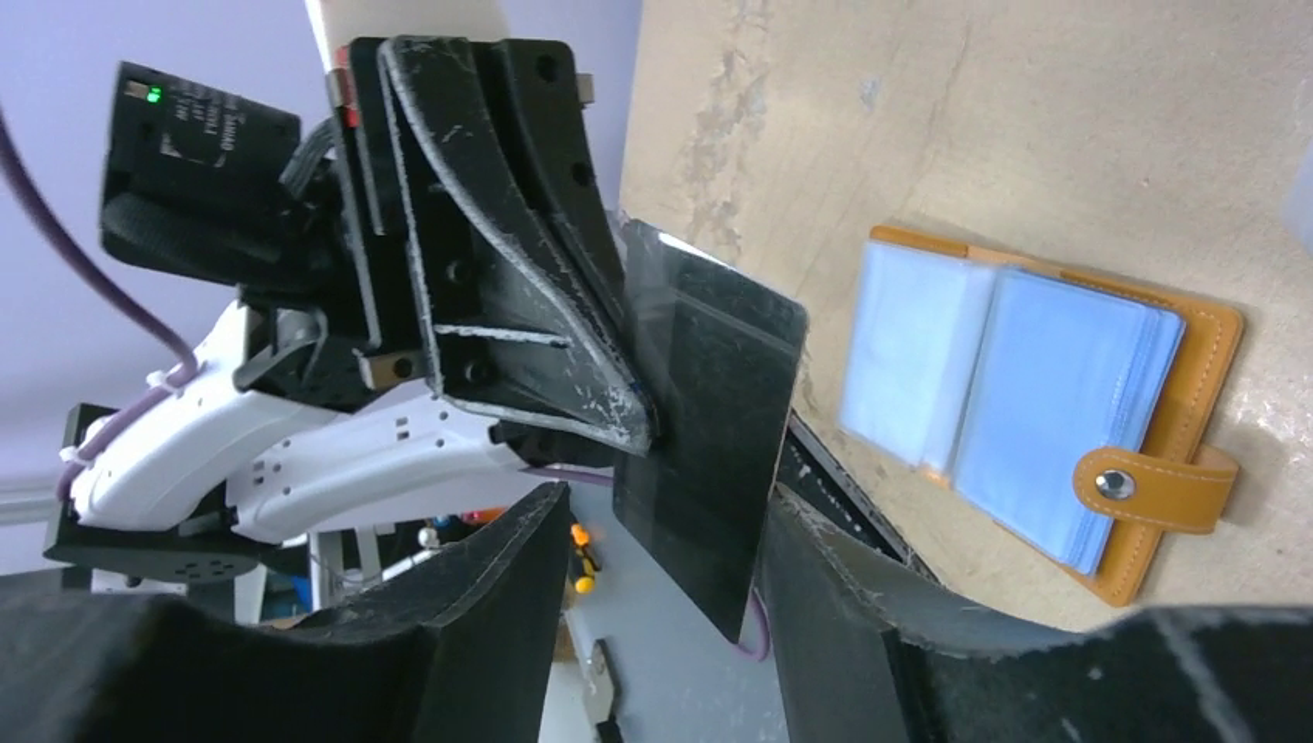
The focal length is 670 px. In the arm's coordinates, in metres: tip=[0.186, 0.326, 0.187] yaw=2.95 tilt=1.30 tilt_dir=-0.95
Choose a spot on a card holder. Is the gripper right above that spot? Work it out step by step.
Card holder: at (1155, 486)
Where the gripper would land: (690, 496)
Offset right in the image: about 0.013 m
Offset up in the image: about -0.008 m
Image right, in the arm's axes = (cos(yaw), sin(yaw)) = (cos(2.95), sin(2.95)) = (-0.982, 0.190)
Image up, in the arm's axes = (-sin(yaw), cos(yaw)) = (-0.190, -0.982)
Move = offset right * image right + offset up * image up = 0.013 * (-0.982, 0.190) + (-0.008) * (-0.190, -0.982) = (-0.011, 0.010) m
New position = tip + move = (0.186, 0.326) + (-0.011, 0.010) = (0.175, 0.336) m
Distance to move = sqrt((-0.011)^2 + 0.010^2) = 0.015 m
Lined up (within 0.02 m)? 0.015 < 0.02, so yes
